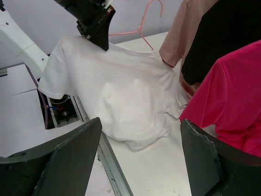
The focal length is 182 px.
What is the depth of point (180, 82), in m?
0.658
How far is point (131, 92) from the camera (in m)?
0.624
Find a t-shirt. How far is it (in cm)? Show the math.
Position in the image: (124, 85)
Opposite edges: (54, 47), (171, 117)
Span in pixels = sqrt((171 - 54)^2 + (117 - 47)^2) = 136 px
Actual span: about 42.3 cm
Distance = focal length * actual span / span in pixels = 182 * 42.3 / 136 = 56.6 cm
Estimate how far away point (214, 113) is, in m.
0.468
